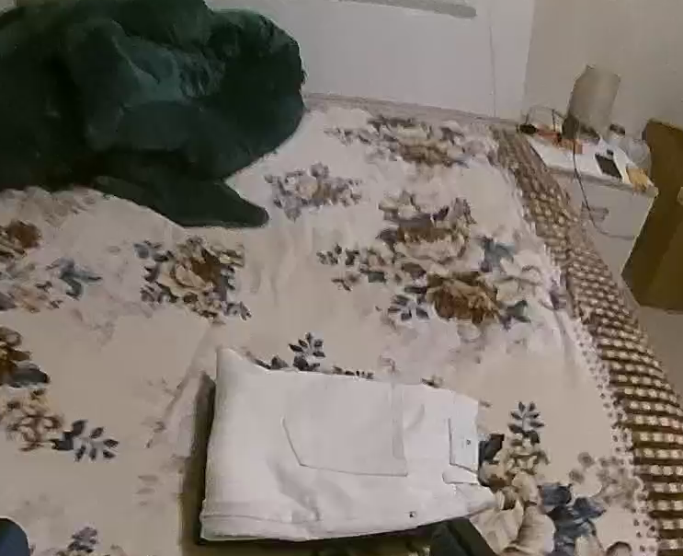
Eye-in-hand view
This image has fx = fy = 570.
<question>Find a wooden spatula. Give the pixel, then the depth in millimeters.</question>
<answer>I don't see a wooden spatula.</answer>
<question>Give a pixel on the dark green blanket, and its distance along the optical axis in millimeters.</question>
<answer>(120, 110), 990 millimetres</answer>
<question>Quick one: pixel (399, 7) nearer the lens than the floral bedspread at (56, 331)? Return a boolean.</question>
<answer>False</answer>
